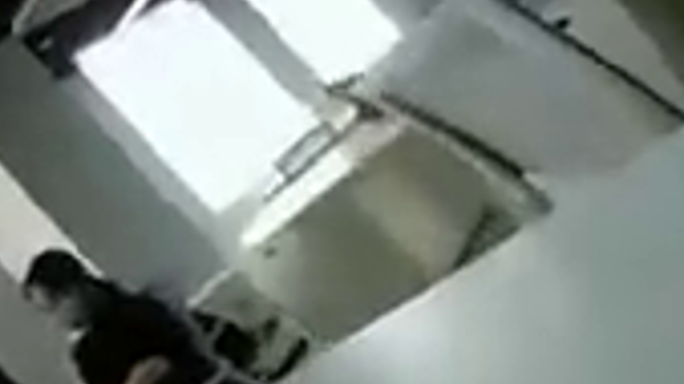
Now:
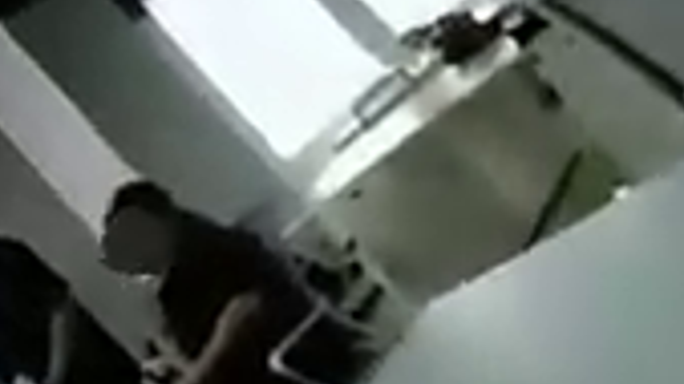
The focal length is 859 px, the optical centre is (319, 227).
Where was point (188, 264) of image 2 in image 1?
[97, 330]
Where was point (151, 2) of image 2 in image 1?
[82, 58]
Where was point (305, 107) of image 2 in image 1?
[235, 161]
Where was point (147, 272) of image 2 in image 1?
[68, 334]
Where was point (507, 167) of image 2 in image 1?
[419, 221]
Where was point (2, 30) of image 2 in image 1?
out of view
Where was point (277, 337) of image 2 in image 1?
out of view
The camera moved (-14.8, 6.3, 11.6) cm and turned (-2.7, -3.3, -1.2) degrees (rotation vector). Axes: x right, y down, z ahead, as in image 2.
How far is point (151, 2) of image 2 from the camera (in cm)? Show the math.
Same point in image 1: (82, 58)
Lens distortion: too large to triangulate
Estimated depth ~ 517.6 cm
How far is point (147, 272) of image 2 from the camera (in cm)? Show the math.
Same point in image 1: (68, 334)
Lens distortion: too large to triangulate
Estimated depth ~ 251.8 cm
